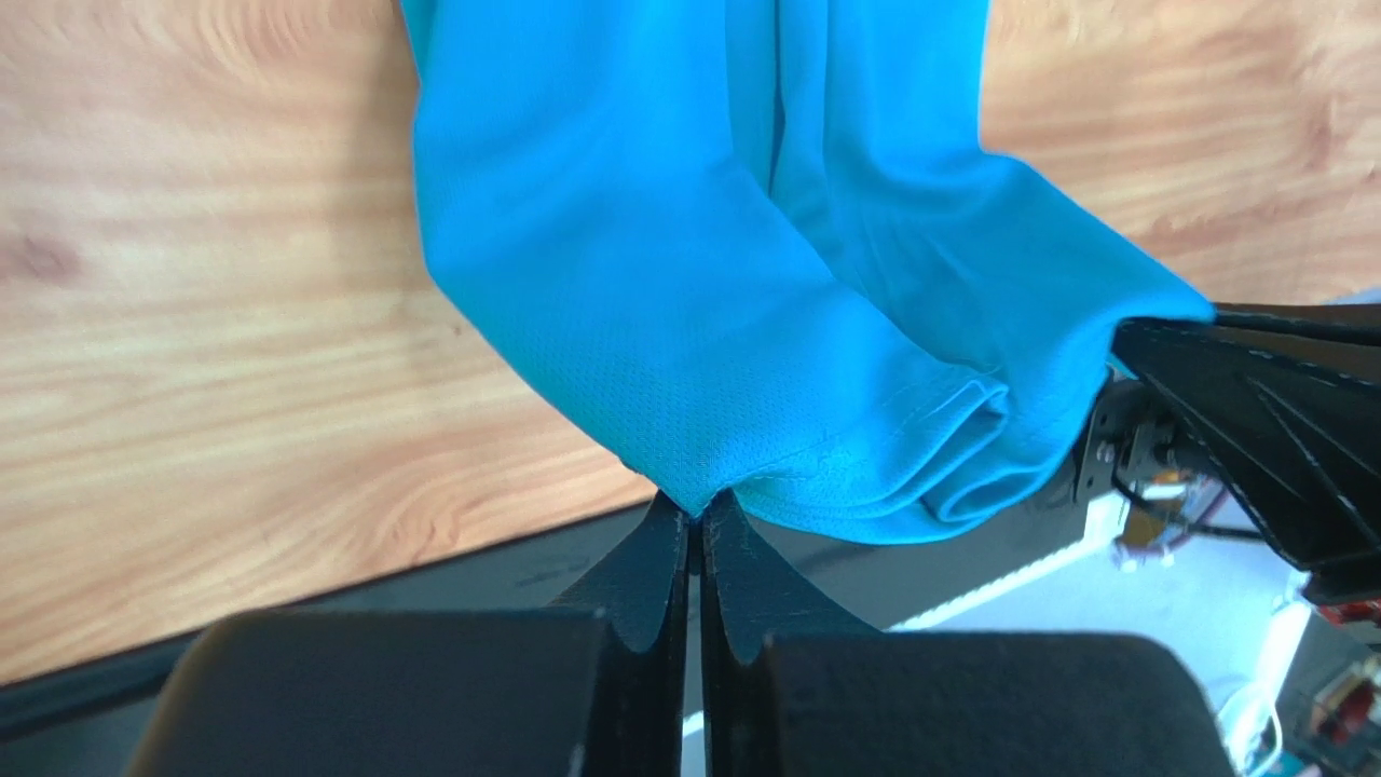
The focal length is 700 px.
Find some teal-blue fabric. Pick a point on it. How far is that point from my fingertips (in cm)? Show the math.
Where the fingertips would meet: pixel (696, 484), depth ≈ 14.9 cm
Teal-blue fabric: pixel (889, 376), depth ≈ 16.1 cm
Ahead = object depth - fingertip depth = 16.1 - 14.9 = 1.2 cm
Right of the fingertips ≈ 4.4 cm
Down from the fingertips ≈ -2.3 cm
Straight-line distance = sqrt(ahead^2 + right^2 + down^2) = sqrt(1.2^2 + 4.4^2 + (-2.3)^2) = 5.1 cm
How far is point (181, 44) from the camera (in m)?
0.167
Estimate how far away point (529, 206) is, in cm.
18.6
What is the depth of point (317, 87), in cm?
18.2
